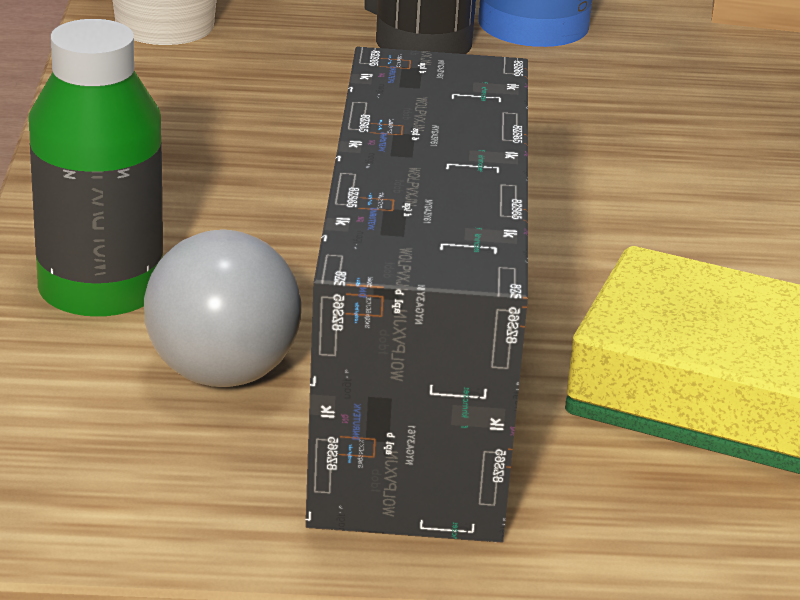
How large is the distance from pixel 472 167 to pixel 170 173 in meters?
0.224

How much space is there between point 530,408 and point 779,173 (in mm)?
227

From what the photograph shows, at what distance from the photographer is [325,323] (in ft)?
2.005

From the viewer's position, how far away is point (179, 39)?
38.07 inches

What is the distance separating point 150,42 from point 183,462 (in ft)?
1.118

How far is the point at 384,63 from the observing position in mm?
737

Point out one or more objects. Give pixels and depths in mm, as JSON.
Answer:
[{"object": "ball", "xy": [222, 308], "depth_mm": 686}, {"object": "bottle", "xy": [95, 173], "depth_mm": 725}]

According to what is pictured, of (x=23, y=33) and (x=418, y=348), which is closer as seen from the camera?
(x=418, y=348)

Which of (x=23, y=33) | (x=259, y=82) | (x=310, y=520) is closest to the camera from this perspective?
(x=310, y=520)

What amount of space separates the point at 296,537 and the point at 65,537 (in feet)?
0.247

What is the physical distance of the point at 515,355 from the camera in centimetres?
61.4

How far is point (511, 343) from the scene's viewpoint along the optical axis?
61.1 centimetres

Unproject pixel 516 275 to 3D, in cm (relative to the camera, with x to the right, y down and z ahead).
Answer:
(3.6, -0.8, 61.2)

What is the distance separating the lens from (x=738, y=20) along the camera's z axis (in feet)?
3.349

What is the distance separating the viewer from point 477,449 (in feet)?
2.078

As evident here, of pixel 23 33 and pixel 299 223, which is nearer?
pixel 299 223

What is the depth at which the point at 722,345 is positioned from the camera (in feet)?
2.298

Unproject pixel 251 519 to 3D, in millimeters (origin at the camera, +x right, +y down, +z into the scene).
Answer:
(-49, 73, 658)
